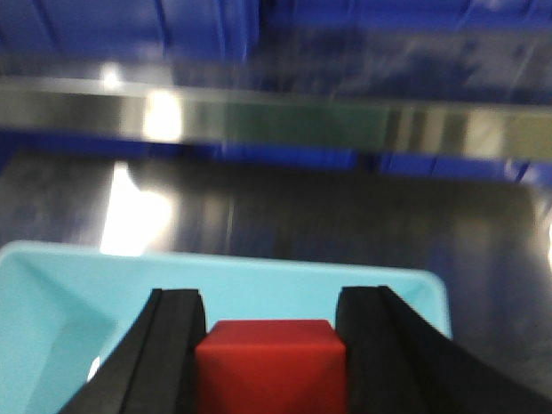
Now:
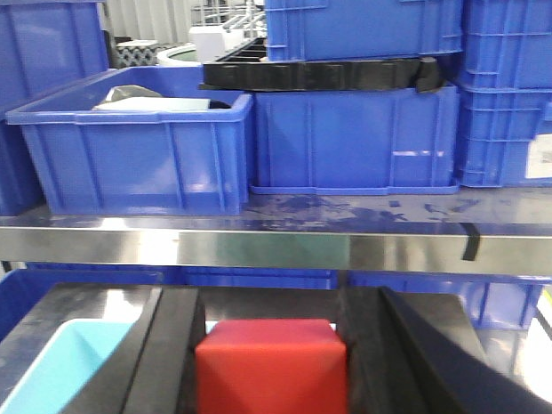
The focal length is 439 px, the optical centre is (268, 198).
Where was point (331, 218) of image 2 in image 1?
[376, 72]
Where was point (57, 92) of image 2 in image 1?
out of view
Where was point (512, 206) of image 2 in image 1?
out of view
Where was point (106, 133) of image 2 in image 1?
out of view
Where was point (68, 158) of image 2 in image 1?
out of view
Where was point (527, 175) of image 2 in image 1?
out of view
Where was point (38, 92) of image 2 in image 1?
out of view
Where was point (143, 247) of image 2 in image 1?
[116, 115]
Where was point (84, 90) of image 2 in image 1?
out of view
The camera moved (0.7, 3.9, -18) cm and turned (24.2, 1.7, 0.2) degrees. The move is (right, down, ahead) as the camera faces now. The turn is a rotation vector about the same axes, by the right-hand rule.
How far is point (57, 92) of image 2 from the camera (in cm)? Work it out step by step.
In image 1: out of view, so can't triangulate
Depth by eye ≈ 78.6 cm
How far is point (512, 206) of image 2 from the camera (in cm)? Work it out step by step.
In image 1: out of view, so can't triangulate
Depth by eye ≈ 66.1 cm
